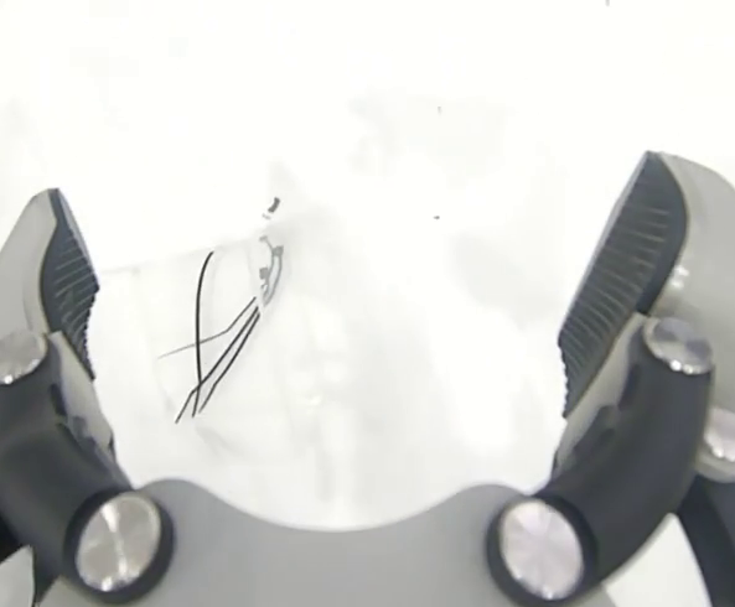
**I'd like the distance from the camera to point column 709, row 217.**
around 8.8 cm

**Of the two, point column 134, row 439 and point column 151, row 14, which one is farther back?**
point column 134, row 439

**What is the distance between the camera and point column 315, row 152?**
around 24.3 cm

